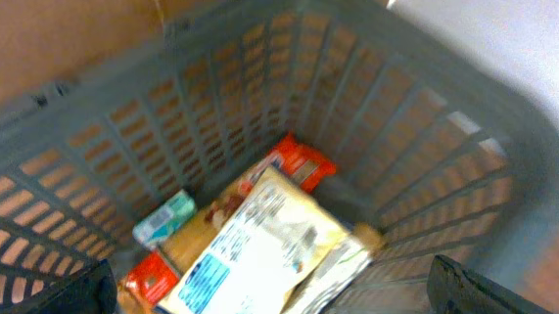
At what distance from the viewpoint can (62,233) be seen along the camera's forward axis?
11.93 inches

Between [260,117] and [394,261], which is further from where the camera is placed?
[260,117]

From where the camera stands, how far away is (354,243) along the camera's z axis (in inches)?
15.22

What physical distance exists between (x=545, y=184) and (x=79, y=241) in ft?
1.355

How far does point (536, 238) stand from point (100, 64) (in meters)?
0.318

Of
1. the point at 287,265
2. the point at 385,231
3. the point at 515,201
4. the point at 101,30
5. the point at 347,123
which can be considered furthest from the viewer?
the point at 385,231

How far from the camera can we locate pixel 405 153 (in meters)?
0.345

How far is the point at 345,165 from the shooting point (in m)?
0.440

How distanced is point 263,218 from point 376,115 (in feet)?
0.574

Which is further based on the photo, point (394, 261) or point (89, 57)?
point (394, 261)

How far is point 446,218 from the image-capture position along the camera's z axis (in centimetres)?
30.2

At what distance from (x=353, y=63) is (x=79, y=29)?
0.255 meters

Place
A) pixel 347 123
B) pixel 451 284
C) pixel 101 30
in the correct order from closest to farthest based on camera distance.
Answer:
pixel 451 284, pixel 101 30, pixel 347 123

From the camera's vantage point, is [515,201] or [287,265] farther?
[287,265]

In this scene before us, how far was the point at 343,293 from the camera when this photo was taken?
1.224ft

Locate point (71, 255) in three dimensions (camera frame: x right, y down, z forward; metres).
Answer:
(-0.223, 0.106, 0.333)

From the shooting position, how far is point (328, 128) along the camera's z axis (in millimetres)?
424

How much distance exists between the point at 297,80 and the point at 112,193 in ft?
0.807

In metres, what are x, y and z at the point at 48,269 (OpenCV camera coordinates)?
(-0.232, 0.113, 0.310)

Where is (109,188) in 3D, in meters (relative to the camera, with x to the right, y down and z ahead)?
(-0.168, 0.031, 0.309)

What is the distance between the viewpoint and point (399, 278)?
11.23 inches

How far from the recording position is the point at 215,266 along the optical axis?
35.2 cm

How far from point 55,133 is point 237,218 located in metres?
0.210
